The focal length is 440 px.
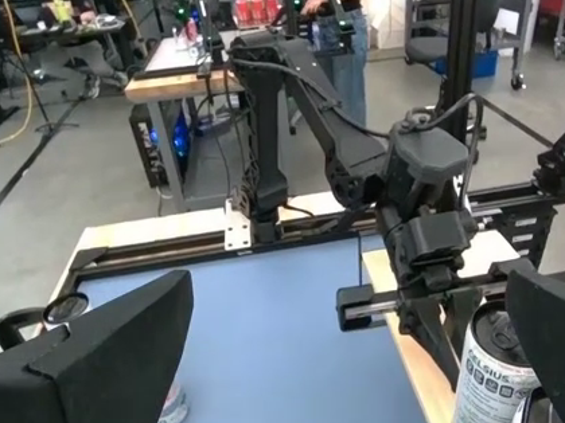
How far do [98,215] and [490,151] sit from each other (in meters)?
2.44

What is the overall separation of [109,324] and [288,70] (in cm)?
54.0

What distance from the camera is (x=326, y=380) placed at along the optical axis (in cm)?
64.8

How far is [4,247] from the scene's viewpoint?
7.754 feet

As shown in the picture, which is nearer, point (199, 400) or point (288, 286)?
point (199, 400)

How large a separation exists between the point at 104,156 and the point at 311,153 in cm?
148.6

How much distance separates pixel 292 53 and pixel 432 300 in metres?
0.37

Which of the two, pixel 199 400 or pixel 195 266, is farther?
pixel 195 266

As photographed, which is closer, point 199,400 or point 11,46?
point 199,400

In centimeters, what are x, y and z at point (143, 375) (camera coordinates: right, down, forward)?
(-2.6, 3.1, 8.4)

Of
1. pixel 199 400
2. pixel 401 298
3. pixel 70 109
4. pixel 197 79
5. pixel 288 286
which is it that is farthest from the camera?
pixel 70 109

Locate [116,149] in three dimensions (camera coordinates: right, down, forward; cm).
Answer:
(-121.2, -45.3, 327.1)

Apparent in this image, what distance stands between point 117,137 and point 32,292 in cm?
171.0

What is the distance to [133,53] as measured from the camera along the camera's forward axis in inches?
138.96

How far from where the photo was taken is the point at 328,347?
70.2 cm

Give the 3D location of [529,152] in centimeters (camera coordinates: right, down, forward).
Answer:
(157.7, -37.9, 267.9)

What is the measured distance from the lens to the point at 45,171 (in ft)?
10.15

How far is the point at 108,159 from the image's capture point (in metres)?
3.15

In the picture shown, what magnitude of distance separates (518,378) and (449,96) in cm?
65.8

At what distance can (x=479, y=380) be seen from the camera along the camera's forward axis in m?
0.26

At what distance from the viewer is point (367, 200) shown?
49.5cm

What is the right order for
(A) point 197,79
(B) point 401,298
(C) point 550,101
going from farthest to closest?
1. (C) point 550,101
2. (A) point 197,79
3. (B) point 401,298

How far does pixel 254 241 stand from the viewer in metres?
0.90
